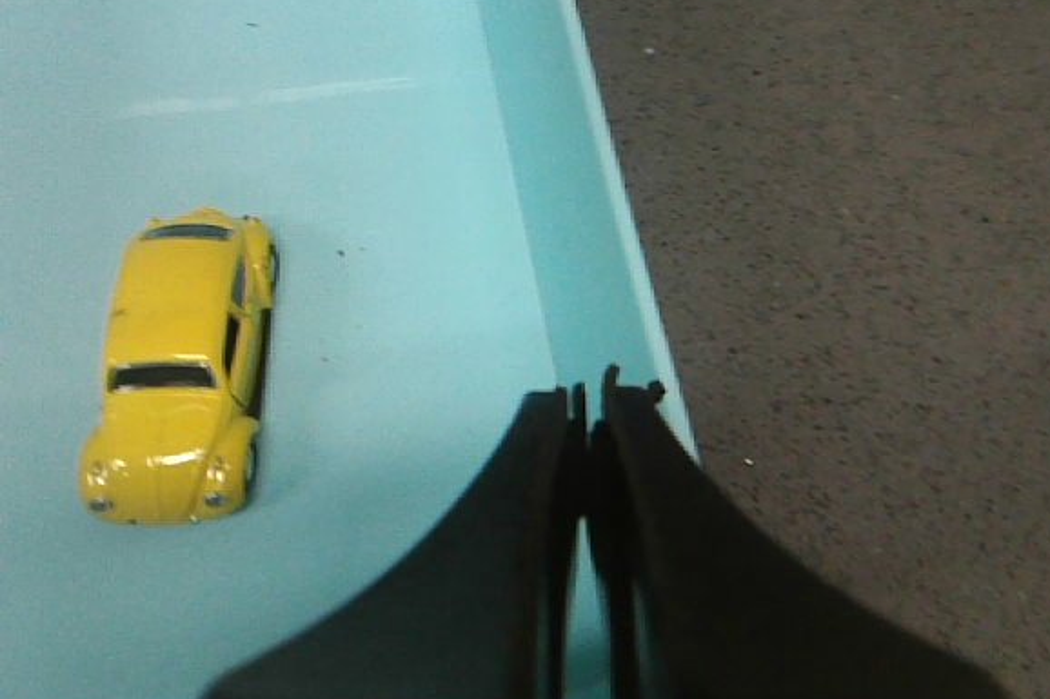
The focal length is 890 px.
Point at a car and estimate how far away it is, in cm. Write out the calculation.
Pixel: (171, 452)
Edges: (162, 521), (195, 211)
Apparent size = √((195 - 162)² + (521 - 211)²) = 312 px
Physical size ≈ 9.7 cm
Distance from the camera = focal length × physical size / apparent size = 890 × 9.7 / 312 = 27.7 cm
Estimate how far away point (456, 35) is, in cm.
37.7
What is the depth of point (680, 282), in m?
0.340
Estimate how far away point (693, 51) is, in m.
0.398
